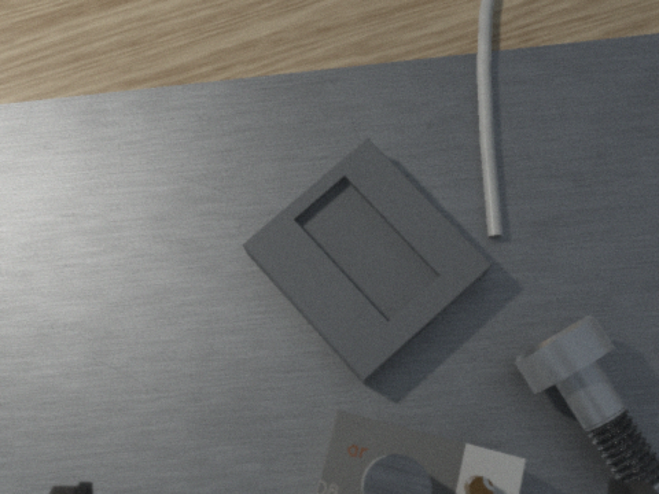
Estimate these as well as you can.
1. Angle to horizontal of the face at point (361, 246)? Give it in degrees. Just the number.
0
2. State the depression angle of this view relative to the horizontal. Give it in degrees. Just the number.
76
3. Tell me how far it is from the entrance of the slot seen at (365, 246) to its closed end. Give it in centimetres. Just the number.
0.5
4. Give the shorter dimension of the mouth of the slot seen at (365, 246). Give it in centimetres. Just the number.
3.1
